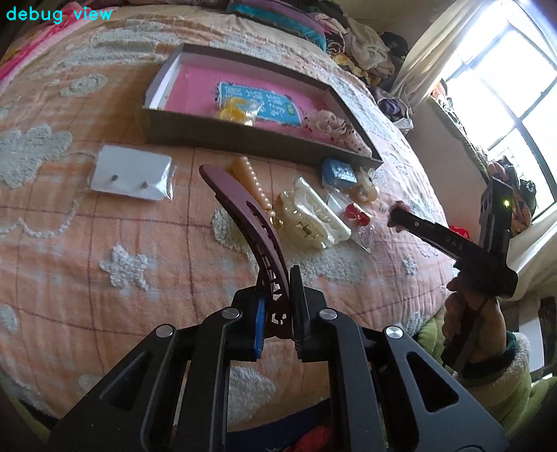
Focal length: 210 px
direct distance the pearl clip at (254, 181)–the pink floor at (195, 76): 8.6in.
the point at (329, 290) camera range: 7.3in.
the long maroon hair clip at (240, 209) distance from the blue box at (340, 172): 7.2in.
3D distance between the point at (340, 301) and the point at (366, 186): 6.0in.
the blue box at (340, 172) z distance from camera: 9.2in.
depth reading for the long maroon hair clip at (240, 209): 3.2in.
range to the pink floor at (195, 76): 9.8in.
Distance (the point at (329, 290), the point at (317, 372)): 3.1in.
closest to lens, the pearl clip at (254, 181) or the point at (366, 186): The pearl clip at (254, 181).
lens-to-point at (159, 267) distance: 5.0in.
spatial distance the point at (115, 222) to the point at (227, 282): 3.8in.
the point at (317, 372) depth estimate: 5.9in.
